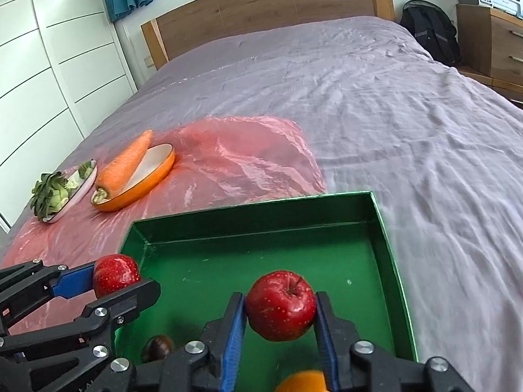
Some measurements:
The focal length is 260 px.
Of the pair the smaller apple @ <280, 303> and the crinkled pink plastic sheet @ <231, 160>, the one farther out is the crinkled pink plastic sheet.
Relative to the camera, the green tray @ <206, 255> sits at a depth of 22 centimeters.
